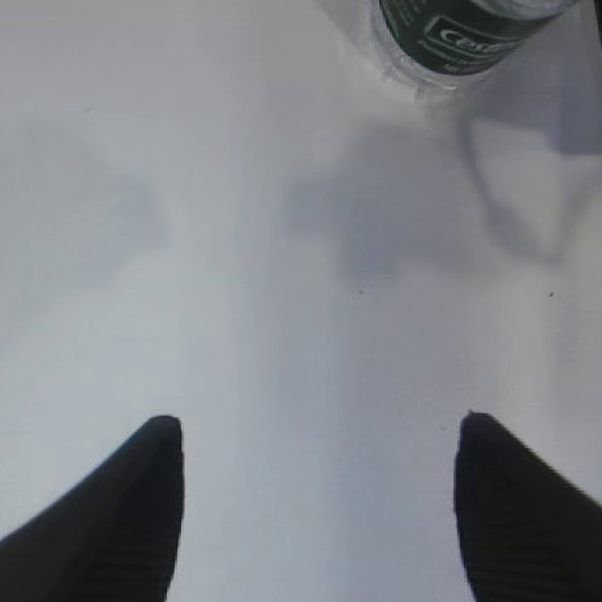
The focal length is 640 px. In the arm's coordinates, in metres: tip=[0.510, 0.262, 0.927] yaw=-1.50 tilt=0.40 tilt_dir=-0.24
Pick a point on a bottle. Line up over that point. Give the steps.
Bottle: at (465, 31)
Where the gripper would land: (270, 370)
Gap right in the picture ≈ 0.056 m
Gap up in the picture ≈ 0.115 m
Picture right, in the arm's axes = (cos(yaw), sin(yaw)) = (cos(-1.50), sin(-1.50)) = (0.071, -0.997)
Picture up, in the arm's axes = (-sin(yaw), cos(yaw)) = (0.997, 0.071)
Move = gap right × picture right + gap up × picture up = 0.056 × (0.071, -0.997) + 0.115 × (0.997, 0.071) = (0.119, -0.048) m
Goal = tip + move = (0.510, 0.262) + (0.119, -0.048) = (0.629, 0.214) m
Length of the move = √(0.119² + (-0.048)²) = 0.128 m
Lined up before moving (within 0.02 m)? 0.128 ≥ 0.02, so no
